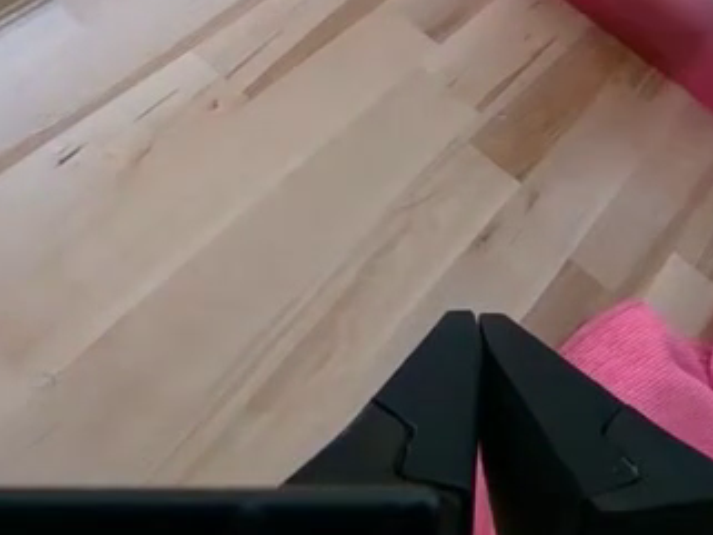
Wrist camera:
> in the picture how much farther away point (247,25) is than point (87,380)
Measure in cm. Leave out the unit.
9.2
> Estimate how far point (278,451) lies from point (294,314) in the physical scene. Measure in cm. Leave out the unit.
6.1
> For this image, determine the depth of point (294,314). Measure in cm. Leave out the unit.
33.4
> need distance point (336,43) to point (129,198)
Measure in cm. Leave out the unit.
14.7
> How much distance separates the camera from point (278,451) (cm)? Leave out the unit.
30.7
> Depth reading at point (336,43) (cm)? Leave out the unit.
40.5
